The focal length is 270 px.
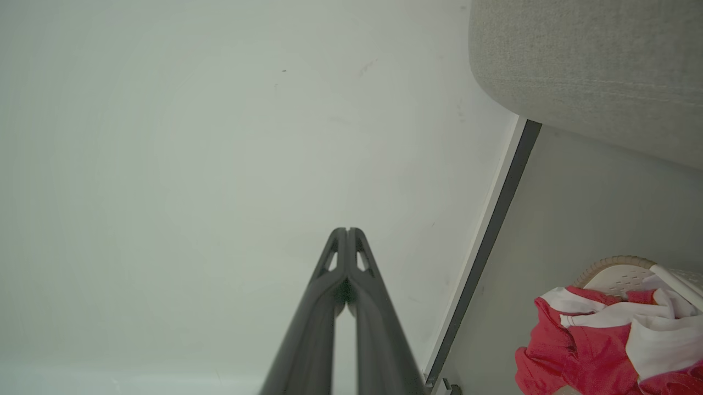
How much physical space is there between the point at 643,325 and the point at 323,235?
610 mm

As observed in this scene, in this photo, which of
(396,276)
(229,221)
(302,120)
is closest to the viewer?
(302,120)

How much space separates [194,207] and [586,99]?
0.744 meters

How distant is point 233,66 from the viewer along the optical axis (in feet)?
1.727

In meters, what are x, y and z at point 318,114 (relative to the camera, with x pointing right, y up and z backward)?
(-0.072, 0.224, -0.581)

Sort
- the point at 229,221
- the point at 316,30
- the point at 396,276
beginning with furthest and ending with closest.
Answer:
the point at 396,276, the point at 229,221, the point at 316,30

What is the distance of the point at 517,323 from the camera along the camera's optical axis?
0.666m

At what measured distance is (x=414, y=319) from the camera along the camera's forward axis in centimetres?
90.8

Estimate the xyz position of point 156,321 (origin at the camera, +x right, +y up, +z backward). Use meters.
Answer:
(-0.625, -0.332, -0.840)

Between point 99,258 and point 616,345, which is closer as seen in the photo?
point 616,345

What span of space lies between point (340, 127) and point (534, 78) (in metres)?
0.416

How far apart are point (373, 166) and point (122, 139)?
1.860 ft

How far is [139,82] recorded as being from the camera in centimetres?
52.8

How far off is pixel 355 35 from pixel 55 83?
623 mm

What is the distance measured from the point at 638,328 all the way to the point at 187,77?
2.718ft

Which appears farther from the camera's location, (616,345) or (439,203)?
(439,203)

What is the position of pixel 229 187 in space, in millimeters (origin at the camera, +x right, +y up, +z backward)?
(-294, 76, -649)

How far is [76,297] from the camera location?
77.3cm

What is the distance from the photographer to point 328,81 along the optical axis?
55.0 centimetres

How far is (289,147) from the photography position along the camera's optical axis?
2.002 feet

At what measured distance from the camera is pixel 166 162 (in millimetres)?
610

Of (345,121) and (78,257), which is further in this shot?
(78,257)

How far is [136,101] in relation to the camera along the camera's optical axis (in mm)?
545
